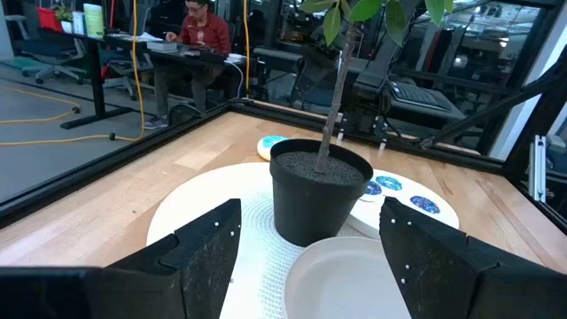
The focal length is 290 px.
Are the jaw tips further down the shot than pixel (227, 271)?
No
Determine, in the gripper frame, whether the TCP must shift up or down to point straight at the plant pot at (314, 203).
Down
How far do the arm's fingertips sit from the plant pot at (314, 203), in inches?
7.6 inches
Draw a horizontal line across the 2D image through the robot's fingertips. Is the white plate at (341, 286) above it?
No
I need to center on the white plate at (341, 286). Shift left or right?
Right
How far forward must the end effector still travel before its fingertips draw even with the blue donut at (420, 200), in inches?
12.2 inches
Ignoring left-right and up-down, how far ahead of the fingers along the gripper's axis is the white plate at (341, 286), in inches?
5.4 inches
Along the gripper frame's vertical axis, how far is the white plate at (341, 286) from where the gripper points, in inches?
6.5 inches down
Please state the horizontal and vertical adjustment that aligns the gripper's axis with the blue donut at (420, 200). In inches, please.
8.0 inches right; 6.1 inches down
